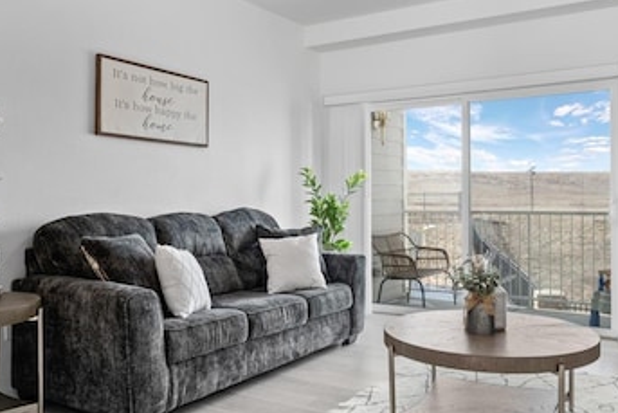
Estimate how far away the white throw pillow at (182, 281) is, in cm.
313.7
